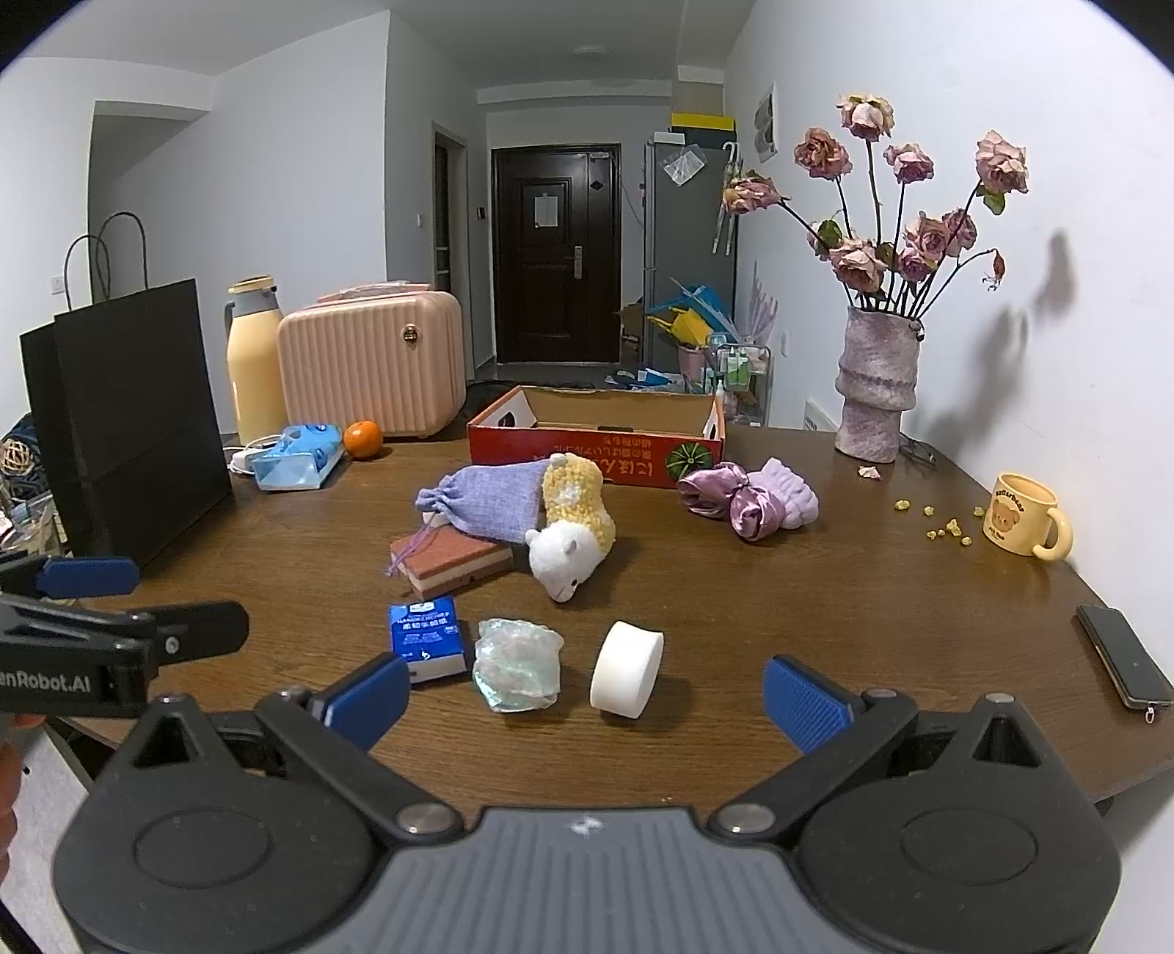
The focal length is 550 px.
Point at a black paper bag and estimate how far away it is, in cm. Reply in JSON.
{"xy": [152, 442], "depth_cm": 51.4}
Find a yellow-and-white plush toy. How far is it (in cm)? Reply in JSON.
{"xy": [577, 538], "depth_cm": 46.9}
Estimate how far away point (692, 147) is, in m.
2.62
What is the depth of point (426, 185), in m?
3.01
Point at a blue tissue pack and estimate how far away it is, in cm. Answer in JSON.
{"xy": [425, 634], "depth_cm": 39.6}
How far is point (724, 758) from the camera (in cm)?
32.4
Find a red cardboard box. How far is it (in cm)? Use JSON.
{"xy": [646, 439], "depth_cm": 66.0}
